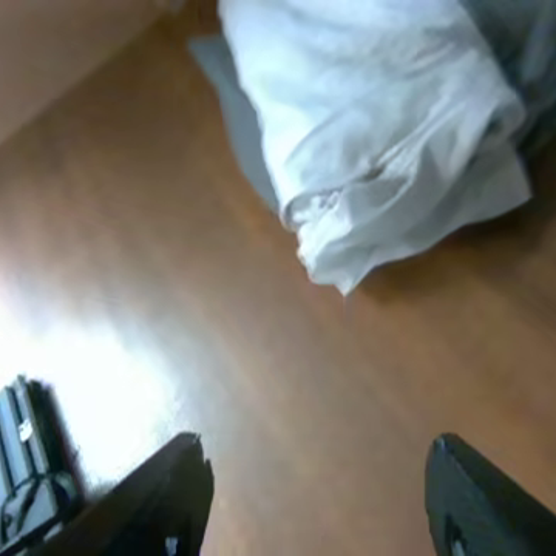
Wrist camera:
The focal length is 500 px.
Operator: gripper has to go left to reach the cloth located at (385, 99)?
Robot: no
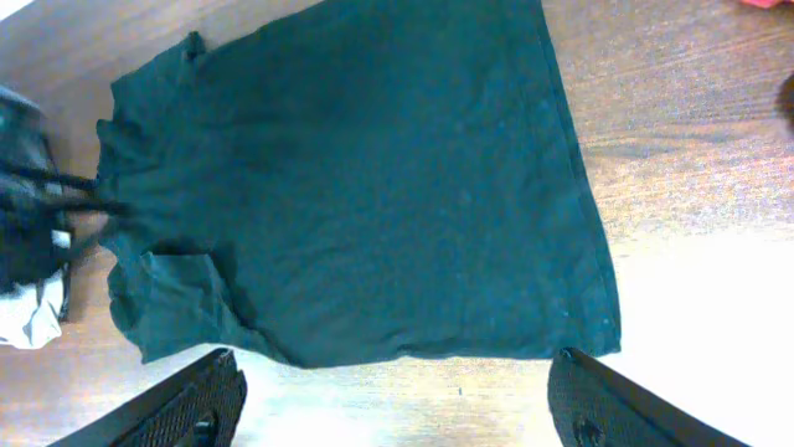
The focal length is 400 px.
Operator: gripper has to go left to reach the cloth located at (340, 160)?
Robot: yes
